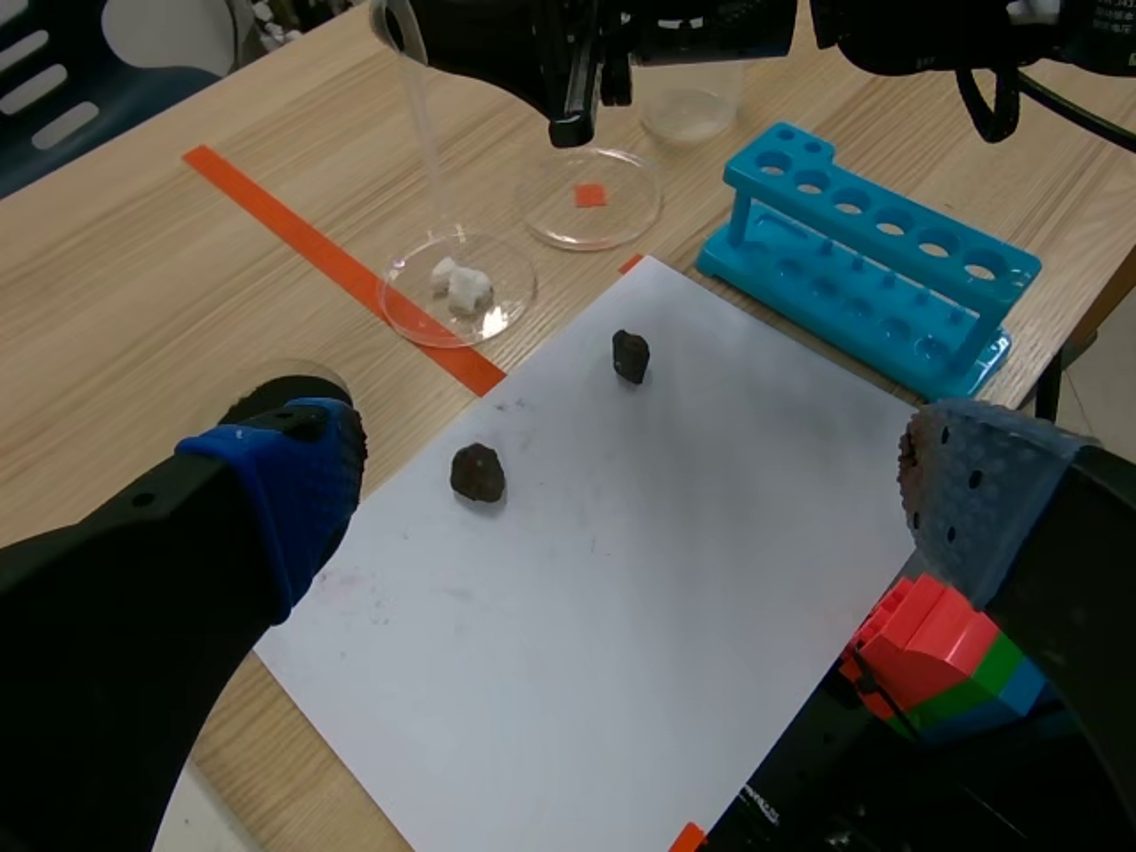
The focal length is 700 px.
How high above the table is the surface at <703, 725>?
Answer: 0.0 inches
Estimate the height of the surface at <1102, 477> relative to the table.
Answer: 9.2 inches
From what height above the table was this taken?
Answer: 11.9 inches
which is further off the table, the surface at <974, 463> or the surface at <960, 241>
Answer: the surface at <974, 463>
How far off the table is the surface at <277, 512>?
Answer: 8.7 inches
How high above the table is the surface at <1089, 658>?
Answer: 8.7 inches
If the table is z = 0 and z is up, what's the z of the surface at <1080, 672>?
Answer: 8.6 inches
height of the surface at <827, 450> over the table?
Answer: 0.0 inches
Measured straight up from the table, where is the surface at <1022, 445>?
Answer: 9.0 inches
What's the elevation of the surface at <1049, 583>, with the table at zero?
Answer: 8.7 inches
